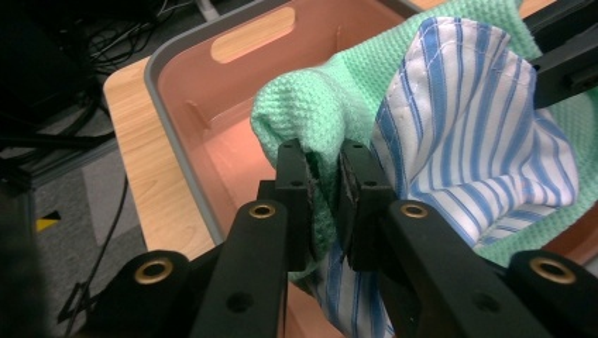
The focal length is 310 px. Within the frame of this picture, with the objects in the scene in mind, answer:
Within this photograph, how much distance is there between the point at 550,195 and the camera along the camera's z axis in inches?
4.61

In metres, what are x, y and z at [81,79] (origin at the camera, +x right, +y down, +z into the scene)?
(-0.908, -0.373, 1.269)

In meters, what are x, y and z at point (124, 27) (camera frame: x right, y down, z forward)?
(-0.908, -0.742, 1.591)

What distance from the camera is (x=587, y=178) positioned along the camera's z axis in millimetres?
135

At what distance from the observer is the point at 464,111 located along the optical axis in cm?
11.2

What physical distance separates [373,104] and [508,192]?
63 millimetres

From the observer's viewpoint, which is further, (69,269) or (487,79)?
(69,269)

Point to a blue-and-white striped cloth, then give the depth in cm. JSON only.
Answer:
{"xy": [467, 134], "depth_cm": 11.4}

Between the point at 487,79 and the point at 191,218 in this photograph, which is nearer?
the point at 487,79

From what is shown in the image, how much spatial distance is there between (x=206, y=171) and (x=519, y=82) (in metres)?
0.18

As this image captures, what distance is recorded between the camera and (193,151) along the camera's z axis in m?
0.21

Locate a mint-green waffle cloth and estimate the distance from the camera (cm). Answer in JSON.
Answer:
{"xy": [310, 114], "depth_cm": 9.8}

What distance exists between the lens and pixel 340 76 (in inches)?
5.25

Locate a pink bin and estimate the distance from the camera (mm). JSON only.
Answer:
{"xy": [213, 119], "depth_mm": 299}

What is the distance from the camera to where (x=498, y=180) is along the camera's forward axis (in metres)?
0.12

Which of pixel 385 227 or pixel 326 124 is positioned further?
pixel 326 124

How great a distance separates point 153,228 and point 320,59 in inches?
8.89

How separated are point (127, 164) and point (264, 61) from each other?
0.16 metres

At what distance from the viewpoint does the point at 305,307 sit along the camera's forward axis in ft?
0.66

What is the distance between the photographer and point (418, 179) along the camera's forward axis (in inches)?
4.17
